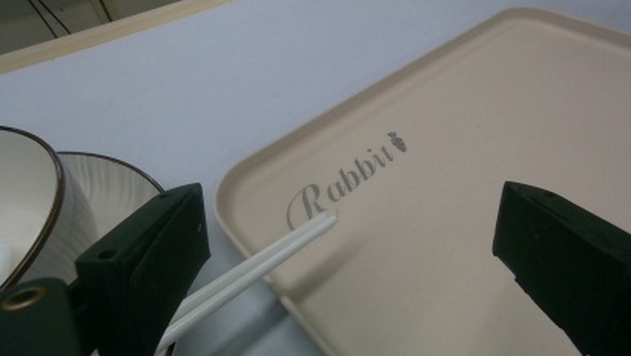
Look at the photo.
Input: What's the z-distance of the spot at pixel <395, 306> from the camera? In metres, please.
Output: 0.155 m
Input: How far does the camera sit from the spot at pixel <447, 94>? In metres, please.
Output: 0.261 m
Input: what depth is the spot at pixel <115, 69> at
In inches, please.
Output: 11.7 in
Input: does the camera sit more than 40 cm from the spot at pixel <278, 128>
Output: nope
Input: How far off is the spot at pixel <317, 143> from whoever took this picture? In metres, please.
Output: 0.226 m
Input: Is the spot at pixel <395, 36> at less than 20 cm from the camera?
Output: nope
